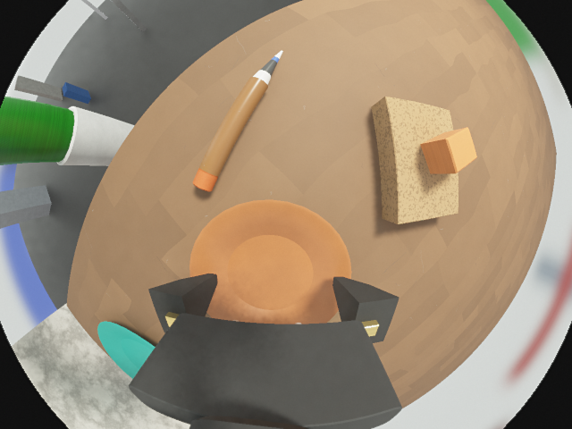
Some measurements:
In image terms, is the block at <449, 152> left of the end effector?
(A) Yes
(B) No
(B) No
how far left-right is the plate at <124, 347> relative to the hand
(A) left: 28.7 centimetres
(B) right: 28.7 centimetres
(A) left: 28.7 centimetres
In the left-right direction, how far is the plate at <271, 264> from the fingers?
left: 0.4 centimetres
How far away is the surface at <236, 235> from the hand's fingertips?
(A) 5.2 centimetres
(B) 1.5 centimetres
(C) 2.8 centimetres
(A) 5.2 centimetres
